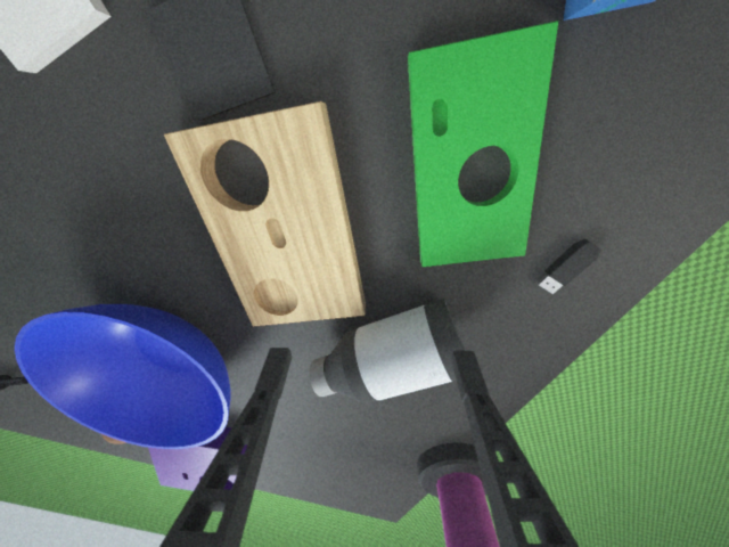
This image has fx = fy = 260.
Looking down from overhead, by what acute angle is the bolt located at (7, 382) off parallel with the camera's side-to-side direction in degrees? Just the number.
9
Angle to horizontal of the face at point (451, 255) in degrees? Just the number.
0
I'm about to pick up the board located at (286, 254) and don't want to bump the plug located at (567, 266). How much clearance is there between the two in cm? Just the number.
12.7
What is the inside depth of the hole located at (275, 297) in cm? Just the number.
0.6
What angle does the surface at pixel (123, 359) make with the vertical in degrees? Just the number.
53
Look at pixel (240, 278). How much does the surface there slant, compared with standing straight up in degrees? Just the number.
90
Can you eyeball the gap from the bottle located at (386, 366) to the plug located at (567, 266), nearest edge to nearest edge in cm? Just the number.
6.5
